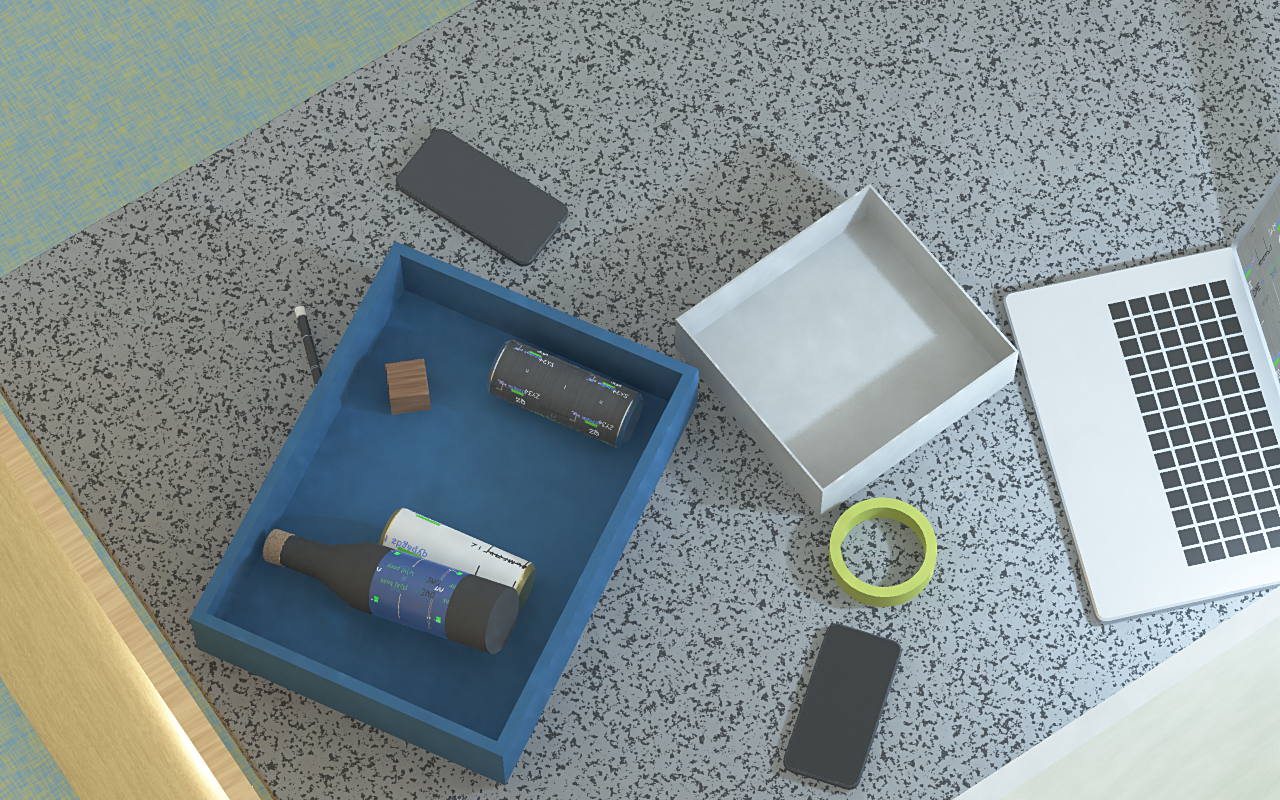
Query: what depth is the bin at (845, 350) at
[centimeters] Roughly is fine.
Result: Around 385 cm
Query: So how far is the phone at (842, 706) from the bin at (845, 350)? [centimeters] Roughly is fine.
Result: Around 34 cm
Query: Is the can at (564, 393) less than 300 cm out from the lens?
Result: No
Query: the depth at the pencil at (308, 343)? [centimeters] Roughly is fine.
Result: Around 384 cm
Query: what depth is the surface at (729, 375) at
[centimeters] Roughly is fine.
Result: Around 384 cm
